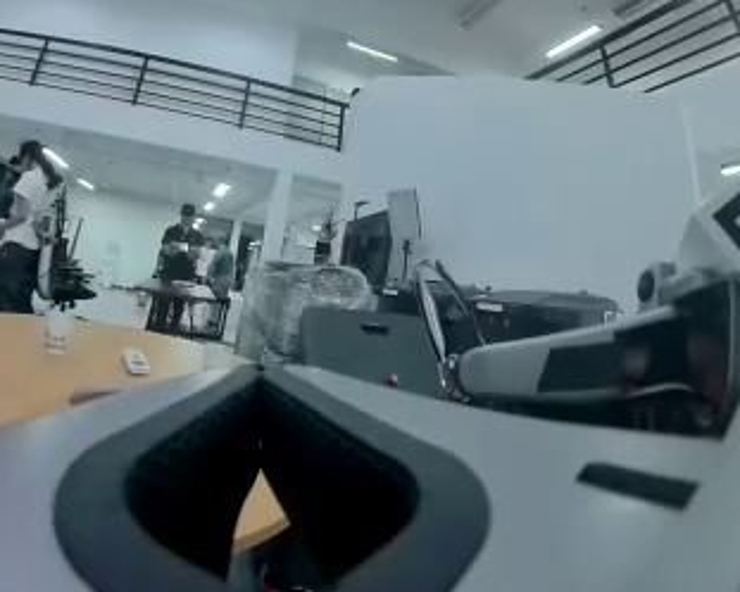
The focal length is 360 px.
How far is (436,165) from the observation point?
3.03m

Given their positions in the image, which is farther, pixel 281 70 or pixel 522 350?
pixel 281 70

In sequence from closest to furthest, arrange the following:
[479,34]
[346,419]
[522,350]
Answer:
[346,419] < [522,350] < [479,34]

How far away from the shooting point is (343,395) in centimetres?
10.2

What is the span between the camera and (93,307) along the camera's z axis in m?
3.98

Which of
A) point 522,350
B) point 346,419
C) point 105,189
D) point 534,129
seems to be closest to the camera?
point 346,419

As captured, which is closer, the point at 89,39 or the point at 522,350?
the point at 522,350

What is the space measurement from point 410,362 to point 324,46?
207.92 inches

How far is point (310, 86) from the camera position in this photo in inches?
193.16

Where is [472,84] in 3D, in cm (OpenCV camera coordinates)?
(94.0, -165.7, 270.3)

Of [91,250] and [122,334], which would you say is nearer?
[122,334]

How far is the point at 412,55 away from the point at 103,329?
5.89 metres

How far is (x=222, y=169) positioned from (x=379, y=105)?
2187 millimetres

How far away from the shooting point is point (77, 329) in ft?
2.78

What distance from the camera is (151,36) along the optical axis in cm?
316.8

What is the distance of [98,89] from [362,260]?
12.355 ft

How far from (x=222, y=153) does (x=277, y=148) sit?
70.8 cm

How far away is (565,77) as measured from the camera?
569.4 cm

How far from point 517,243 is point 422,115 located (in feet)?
5.26

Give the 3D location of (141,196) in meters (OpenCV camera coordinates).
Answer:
(-3.731, -1.514, 4.965)

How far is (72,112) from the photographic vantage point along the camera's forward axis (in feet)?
9.21

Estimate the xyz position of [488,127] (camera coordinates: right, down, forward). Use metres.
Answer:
(0.962, -1.208, 2.595)

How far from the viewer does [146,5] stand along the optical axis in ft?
10.05
